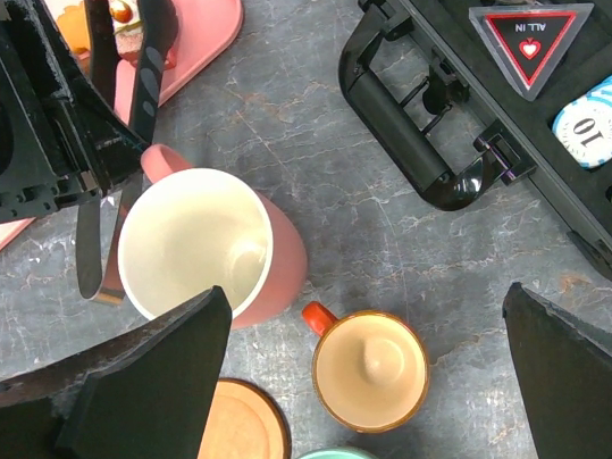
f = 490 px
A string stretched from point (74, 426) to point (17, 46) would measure 8.9 inches.
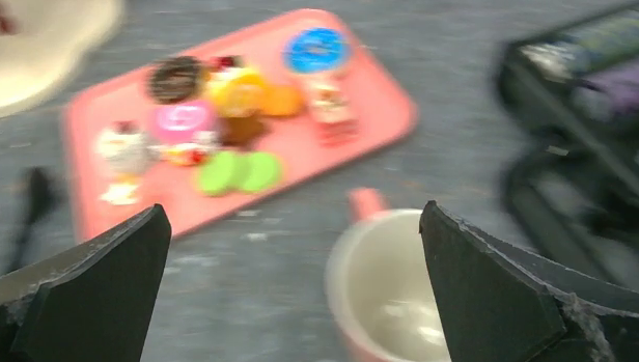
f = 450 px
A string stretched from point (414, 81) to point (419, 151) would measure 3.5 inches.
